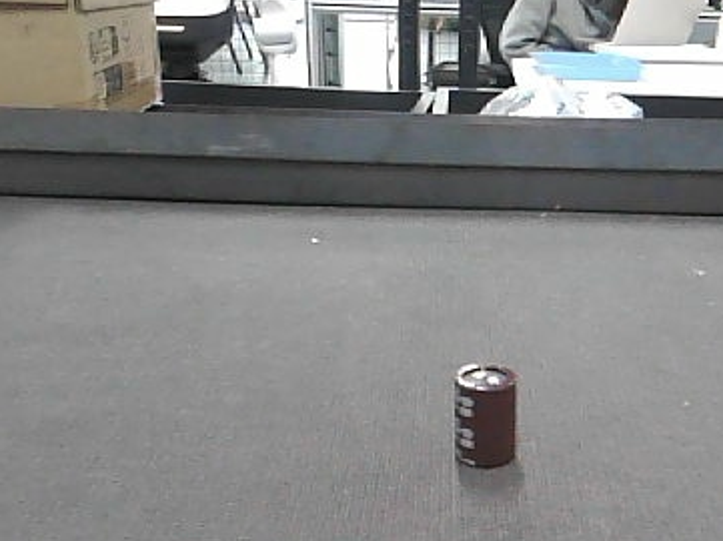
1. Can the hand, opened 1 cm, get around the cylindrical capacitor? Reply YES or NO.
NO
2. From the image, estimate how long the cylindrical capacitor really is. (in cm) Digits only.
4.7
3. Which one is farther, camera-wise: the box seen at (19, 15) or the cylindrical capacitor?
box
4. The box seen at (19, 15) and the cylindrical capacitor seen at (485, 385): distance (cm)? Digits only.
65.2
